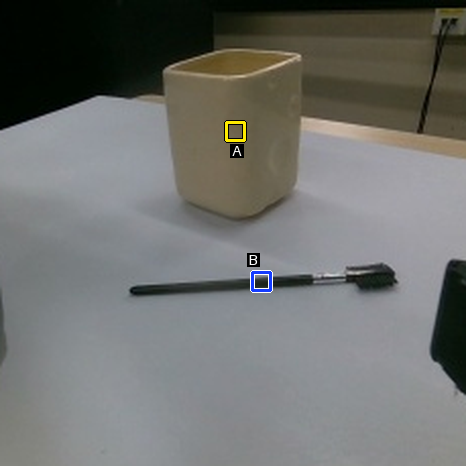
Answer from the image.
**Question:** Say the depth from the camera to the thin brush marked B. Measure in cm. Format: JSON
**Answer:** {"estimate_cm": 27.4}

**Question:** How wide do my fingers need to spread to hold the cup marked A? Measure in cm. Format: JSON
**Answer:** {"estimate_cm": 9.9}

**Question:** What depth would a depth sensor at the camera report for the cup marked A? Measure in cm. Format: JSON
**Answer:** {"estimate_cm": 29.8}

